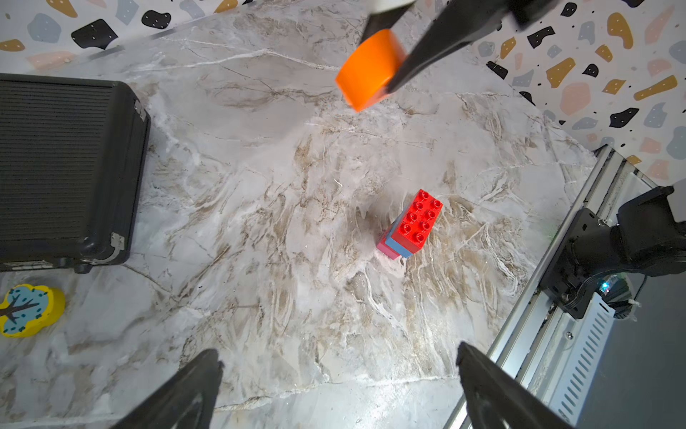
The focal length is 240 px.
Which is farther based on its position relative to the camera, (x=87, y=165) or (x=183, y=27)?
(x=183, y=27)

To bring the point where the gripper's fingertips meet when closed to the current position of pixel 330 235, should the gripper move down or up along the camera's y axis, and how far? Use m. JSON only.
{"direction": "up", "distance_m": 0.033}

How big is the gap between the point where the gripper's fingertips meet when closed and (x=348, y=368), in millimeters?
225

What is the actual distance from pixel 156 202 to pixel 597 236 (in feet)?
2.102

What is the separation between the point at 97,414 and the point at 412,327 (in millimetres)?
350

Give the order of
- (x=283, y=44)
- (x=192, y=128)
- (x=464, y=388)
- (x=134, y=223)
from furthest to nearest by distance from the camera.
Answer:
(x=283, y=44), (x=192, y=128), (x=134, y=223), (x=464, y=388)

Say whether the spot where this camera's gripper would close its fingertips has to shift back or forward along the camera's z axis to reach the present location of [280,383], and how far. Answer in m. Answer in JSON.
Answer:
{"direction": "forward", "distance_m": 0.177}

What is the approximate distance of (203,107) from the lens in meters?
0.387

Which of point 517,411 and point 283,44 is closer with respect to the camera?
point 517,411

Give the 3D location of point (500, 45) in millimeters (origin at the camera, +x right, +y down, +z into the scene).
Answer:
(386, -397, 577)

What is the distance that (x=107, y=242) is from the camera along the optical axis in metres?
0.249

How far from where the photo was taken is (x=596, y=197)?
1.546ft

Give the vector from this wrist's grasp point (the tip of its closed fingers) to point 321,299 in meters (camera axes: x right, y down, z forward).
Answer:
(-0.023, 0.043, 0.217)

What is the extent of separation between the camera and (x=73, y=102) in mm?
275

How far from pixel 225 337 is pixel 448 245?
1.081 ft

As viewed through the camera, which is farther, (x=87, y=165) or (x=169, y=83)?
(x=169, y=83)

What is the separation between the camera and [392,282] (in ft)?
1.108

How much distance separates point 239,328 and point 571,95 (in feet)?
2.570

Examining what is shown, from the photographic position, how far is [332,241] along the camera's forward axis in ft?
1.124

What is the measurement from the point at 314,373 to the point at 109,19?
1.978ft

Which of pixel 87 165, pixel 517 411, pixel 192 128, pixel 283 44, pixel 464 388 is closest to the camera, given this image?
pixel 517 411

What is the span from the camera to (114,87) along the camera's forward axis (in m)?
0.289

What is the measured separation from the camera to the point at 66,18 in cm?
36.3

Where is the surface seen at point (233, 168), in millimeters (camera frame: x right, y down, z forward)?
(-156, -75, 357)

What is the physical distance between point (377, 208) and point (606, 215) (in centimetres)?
45.7

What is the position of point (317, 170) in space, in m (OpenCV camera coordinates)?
(-0.034, -0.077, 0.382)

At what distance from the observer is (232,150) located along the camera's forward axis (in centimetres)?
36.7
